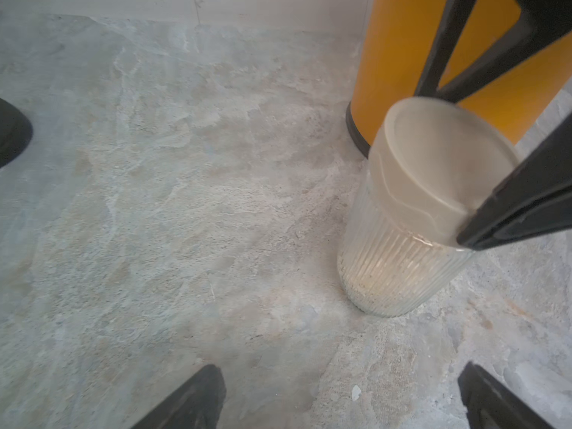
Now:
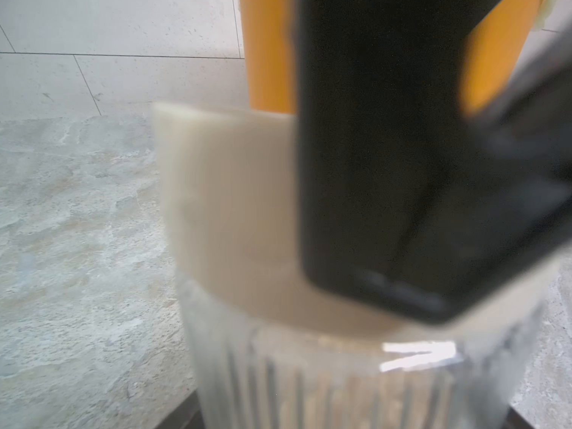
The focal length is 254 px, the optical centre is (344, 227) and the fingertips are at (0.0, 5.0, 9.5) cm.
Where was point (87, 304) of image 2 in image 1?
[256, 182]
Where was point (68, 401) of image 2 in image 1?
[267, 233]
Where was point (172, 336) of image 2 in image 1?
[312, 211]
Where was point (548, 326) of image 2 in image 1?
[550, 254]
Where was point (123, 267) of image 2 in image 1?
[269, 162]
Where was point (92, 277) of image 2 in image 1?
[253, 166]
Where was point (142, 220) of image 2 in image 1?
[270, 130]
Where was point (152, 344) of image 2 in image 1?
[302, 213]
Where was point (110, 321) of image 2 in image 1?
[273, 195]
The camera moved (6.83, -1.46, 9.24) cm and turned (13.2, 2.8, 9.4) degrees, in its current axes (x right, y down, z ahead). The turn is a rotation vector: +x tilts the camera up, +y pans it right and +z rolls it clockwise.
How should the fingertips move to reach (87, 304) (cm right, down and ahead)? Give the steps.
Match in image 1: (256, 182)
Lens distortion: small
Without the rotation = (256, 182) rotated by (-13.2, -2.8, -9.4) degrees = (241, 257)
Shift in x = 241 − 87 = 154 px
Pixels from centre = 241 − 344 = -103 px
Depth = (focal length × move right − pixels from centre × move ahead) / shift = (254 × 6.83 − (-103) × 9.24) / 154 = (1734.82 − (-951.72)) / 154 = 2686.54 / 154 = 17.4 cm
Right of the camera ≈ -17.6 cm
Down from the camera ≈ 4.9 cm
Offset = (right, down, depth) − fingertips = (-17.6, 4.9, 17.4) − (0.0, 5.0, 9.5) = (-17.6, -0.1, 7.9) cm
Would the fingertips close on that exact spot? no
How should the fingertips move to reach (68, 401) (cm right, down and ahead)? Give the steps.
Match in image 1: (267, 233)
Lens distortion: small
Without the rotation = (267, 233) rotated by (-13.2, -2.8, -9.4) degrees = (257, 308)
Shift in x = 257 − 68 = 189 px
Pixels from centre = 257 − 344 = -87 px
Depth = (focal length × move right − pixels from centre × move ahead) / shift = (254 × 6.83 − (-87) × 9.24) / 189 = (1734.82 − (-803.88)) / 189 = 2538.7 / 189 = 13.4 cm
Right of the camera ≈ -14.6 cm
Down from the camera ≈ 8.7 cm
Offset = (right, down, depth) − fingertips = (-14.6, 8.7, 13.4) − (0.0, 5.0, 9.5) = (-14.6, 3.7, 3.9) cm
Would the fingertips close on that exact spot? no
